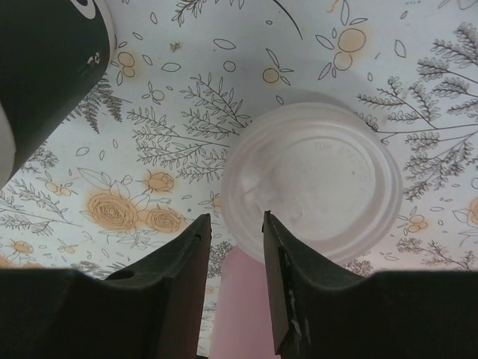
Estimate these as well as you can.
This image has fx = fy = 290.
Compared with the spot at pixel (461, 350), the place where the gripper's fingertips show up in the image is higher.
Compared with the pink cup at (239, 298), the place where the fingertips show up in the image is higher.
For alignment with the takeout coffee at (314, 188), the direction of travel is right.
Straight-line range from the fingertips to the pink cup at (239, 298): 8.3 centimetres.
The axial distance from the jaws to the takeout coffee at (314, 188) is 2.1 centimetres.
